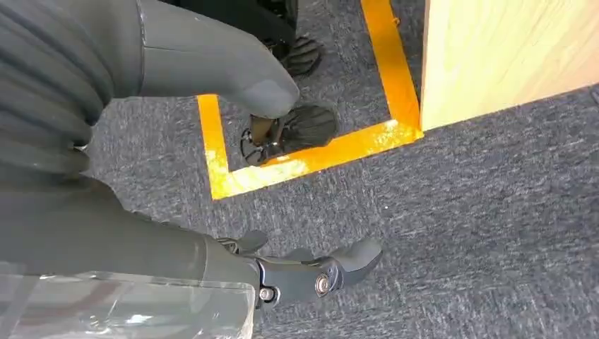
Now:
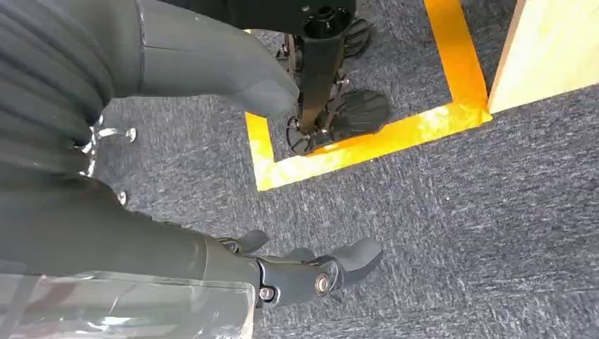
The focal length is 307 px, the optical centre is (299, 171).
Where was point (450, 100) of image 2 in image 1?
[389, 118]
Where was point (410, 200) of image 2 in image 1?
[353, 209]
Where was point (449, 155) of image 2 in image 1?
[388, 168]
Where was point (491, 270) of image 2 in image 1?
[422, 271]
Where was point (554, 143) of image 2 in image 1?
[473, 158]
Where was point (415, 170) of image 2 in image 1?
[358, 181]
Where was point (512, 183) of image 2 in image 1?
[440, 194]
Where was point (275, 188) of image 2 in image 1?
[229, 197]
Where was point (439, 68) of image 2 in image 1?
[380, 88]
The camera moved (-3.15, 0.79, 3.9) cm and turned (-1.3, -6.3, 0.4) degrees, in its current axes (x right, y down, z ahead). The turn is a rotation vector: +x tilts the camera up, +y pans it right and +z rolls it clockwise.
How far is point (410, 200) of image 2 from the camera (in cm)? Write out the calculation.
Same point in image 1: (353, 209)
Lens distortion: small
Corrected for the turn = (353, 209) rotated by (1.3, 6.3, -0.4) degrees = (389, 202)
Shift in x = 389 - 410 = -21 px
Pixels from centre = 389 - 299 = 90 px
Depth = (focal length * move right - pixels from centre * move ahead) / shift = (307 * (-3.15) - 90 * 3.9) / (-21) = (-967.05 - 351) / (-21) = -1318.05 / (-21) = 62.8 cm
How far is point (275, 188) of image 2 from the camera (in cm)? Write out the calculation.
Same point in image 1: (229, 197)
Lens distortion: small
Corrected for the turn = (229, 197) rotated by (1.3, 6.3, -0.4) degrees = (264, 190)
Shift in x = 264 - 275 = -11 px
Pixels from centre = 264 - 299 = -35 px
Depth = (focal length * move right - pixels from centre * move ahead) / shift = (307 * (-3.15) - (-35) * 3.9) / (-11) = (-967.05 - (-136.5)) / (-11) = -830.55 / (-11) = 75.5 cm
